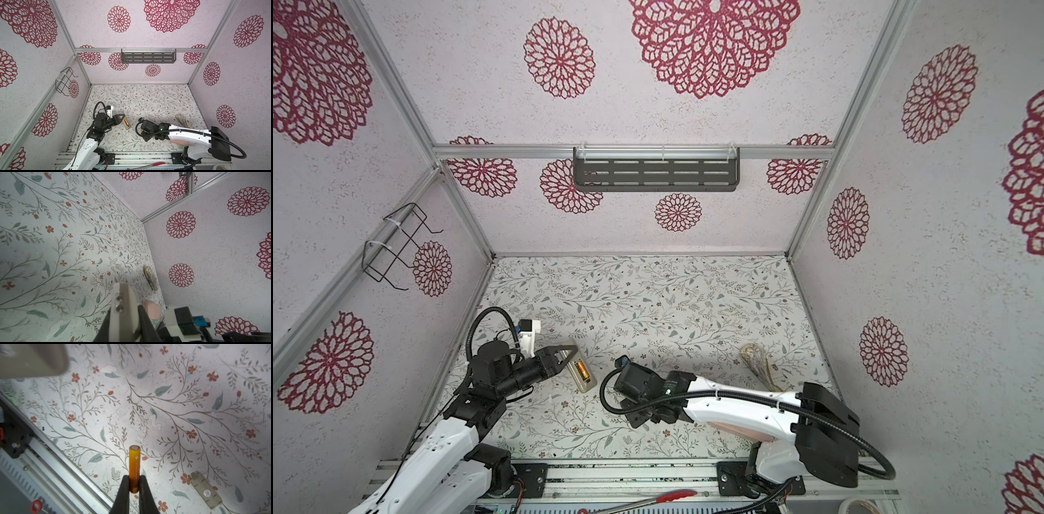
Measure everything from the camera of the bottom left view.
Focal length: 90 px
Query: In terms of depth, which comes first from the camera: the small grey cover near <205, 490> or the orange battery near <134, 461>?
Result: The orange battery
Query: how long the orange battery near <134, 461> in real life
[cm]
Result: ~4.4 centimetres
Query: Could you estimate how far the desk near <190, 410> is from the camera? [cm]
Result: ~16.4 centimetres
